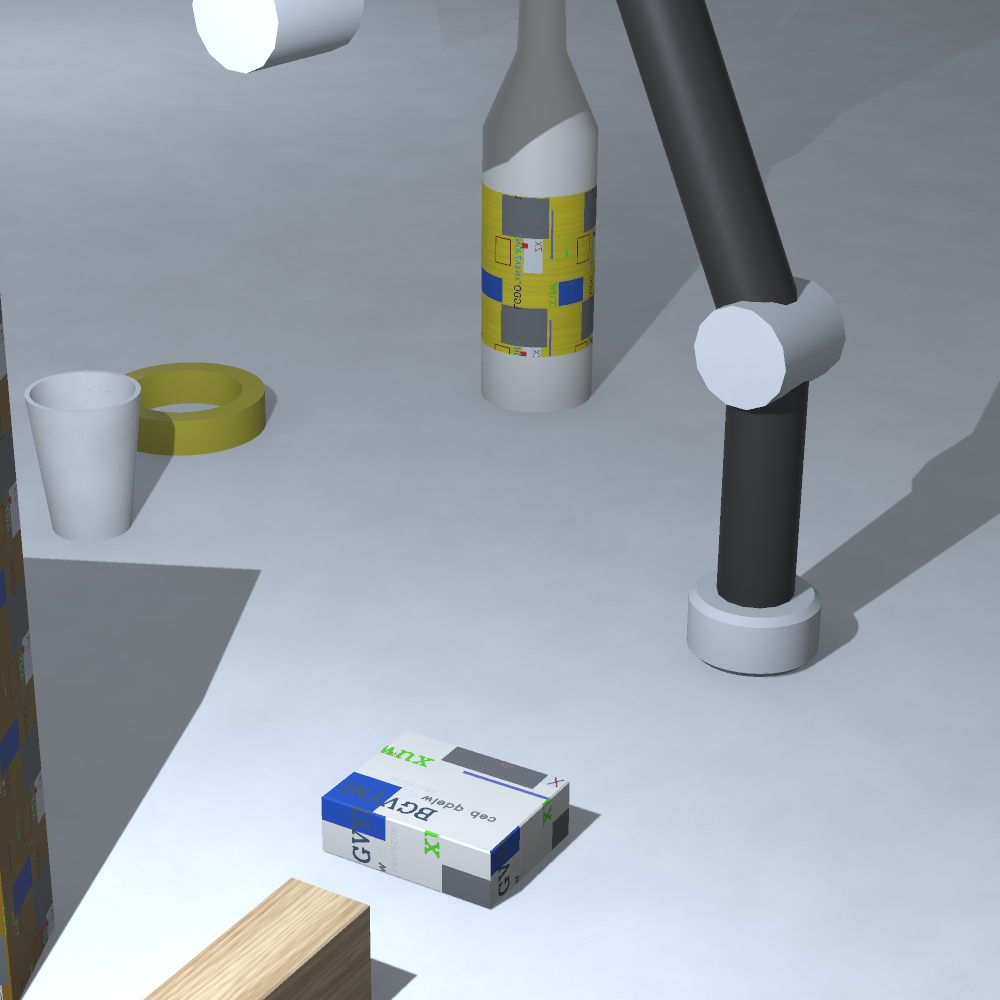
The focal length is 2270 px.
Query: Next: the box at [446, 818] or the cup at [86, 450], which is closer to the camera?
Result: the box
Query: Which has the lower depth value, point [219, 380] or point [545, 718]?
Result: Point [545, 718] is nearer the lens.
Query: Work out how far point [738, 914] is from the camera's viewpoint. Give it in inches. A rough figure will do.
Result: It's roughly 39 in from the lens.
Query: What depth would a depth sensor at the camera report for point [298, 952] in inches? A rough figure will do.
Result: It's 35 in away.
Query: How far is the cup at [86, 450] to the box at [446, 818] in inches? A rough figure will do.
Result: ~16 in
